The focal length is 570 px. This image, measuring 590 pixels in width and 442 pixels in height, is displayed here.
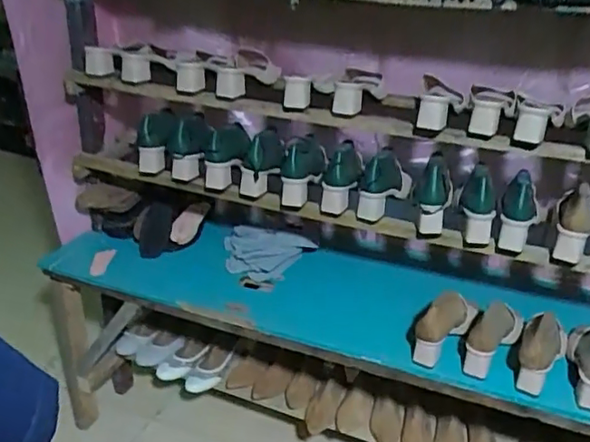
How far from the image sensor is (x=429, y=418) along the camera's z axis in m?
1.503

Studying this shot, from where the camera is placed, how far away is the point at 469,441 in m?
1.427

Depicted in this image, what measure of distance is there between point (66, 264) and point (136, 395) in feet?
2.311

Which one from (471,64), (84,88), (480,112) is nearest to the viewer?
(480,112)

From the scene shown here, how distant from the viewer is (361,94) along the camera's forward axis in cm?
109.8

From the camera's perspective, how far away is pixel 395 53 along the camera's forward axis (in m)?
1.229

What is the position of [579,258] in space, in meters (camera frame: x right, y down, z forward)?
(0.531, 0.070, 1.045)

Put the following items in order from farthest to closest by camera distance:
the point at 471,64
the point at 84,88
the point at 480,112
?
the point at 84,88
the point at 471,64
the point at 480,112

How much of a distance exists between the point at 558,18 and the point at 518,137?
21.0cm

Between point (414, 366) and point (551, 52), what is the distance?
68.9cm

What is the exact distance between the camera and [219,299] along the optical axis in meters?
1.362

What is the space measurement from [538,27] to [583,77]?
293mm

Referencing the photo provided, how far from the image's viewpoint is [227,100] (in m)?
1.182

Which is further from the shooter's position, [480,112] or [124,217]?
[124,217]

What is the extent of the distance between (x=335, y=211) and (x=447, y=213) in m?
0.265

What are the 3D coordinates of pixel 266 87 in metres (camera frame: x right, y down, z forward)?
(-0.062, -0.300, 1.290)

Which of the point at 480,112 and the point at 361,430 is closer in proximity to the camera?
the point at 480,112

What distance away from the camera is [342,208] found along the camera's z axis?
1205 mm

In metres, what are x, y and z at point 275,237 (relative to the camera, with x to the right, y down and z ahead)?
(-0.051, 0.044, 1.501)

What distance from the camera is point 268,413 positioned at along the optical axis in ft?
5.964

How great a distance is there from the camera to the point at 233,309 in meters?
1.325

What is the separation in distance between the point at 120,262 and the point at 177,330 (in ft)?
1.103

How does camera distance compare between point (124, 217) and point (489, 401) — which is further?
point (124, 217)
